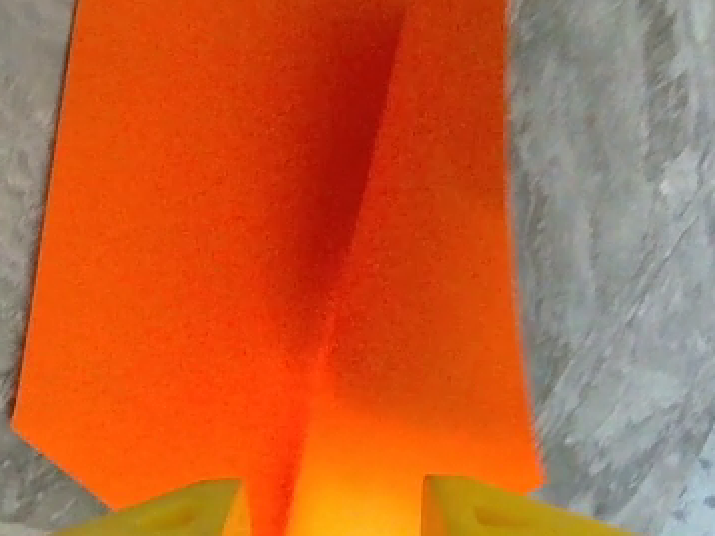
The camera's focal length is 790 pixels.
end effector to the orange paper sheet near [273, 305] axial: 9.5 centimetres
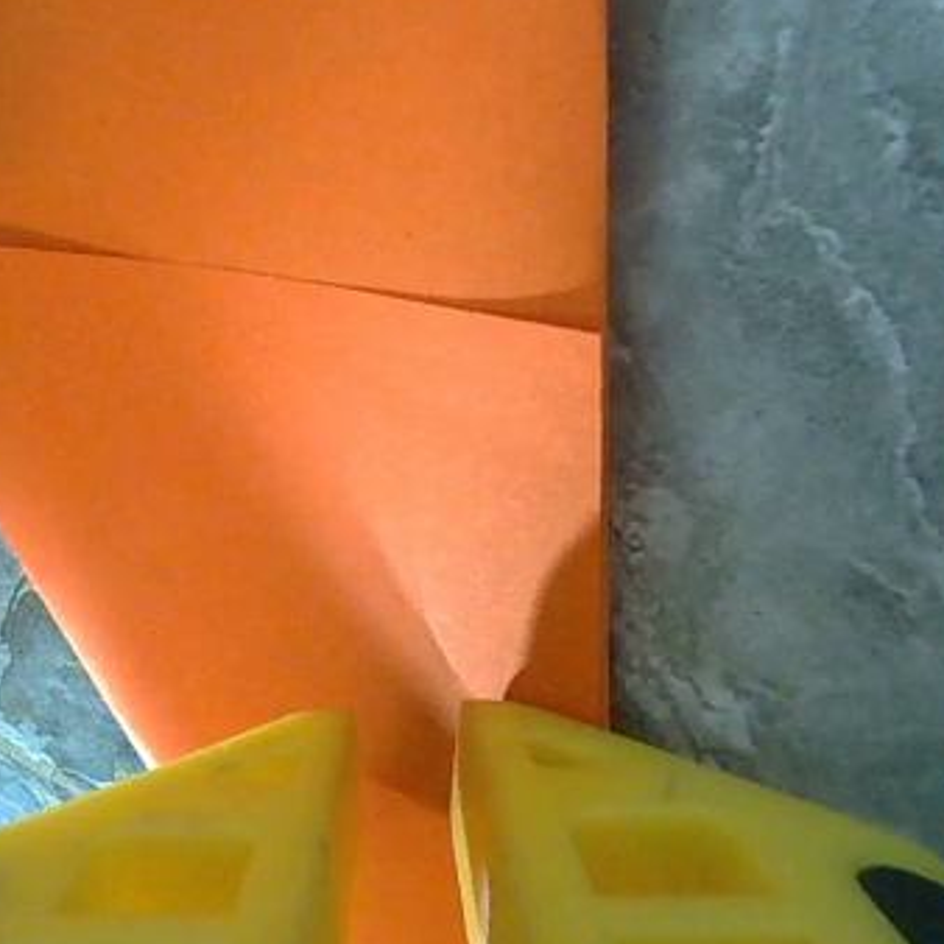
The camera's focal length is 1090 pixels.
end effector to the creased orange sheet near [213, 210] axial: 2.7 centimetres
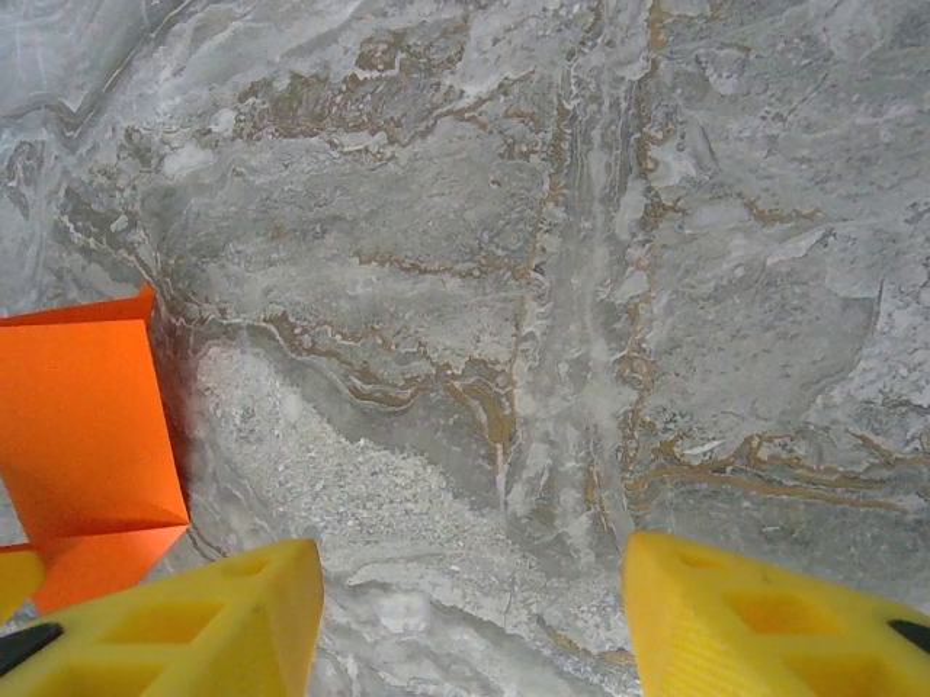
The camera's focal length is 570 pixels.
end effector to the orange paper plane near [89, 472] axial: 14.8 centimetres
